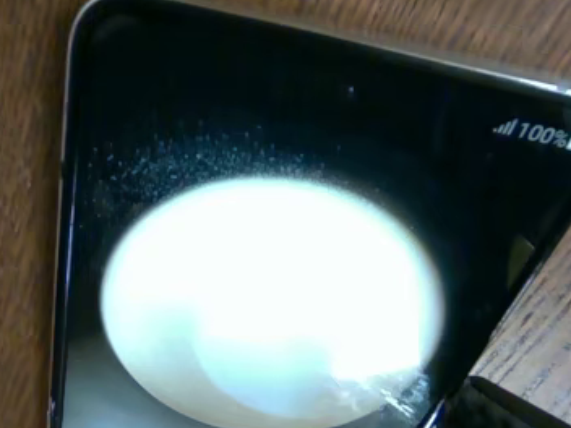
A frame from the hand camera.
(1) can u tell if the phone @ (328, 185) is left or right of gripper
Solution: right
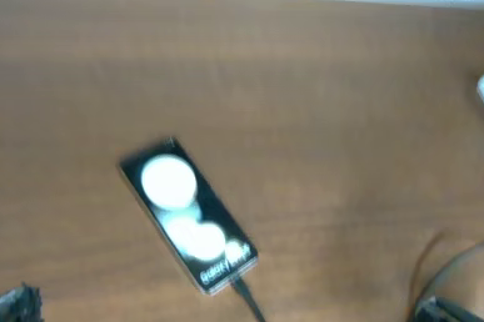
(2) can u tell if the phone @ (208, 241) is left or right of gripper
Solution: left
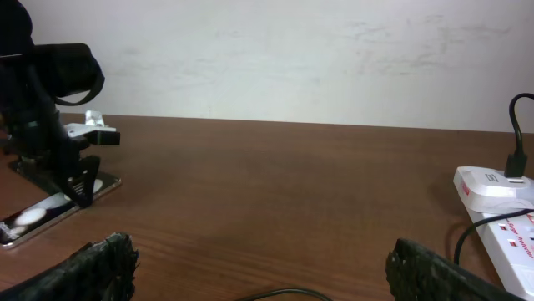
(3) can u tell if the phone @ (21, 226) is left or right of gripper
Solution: left
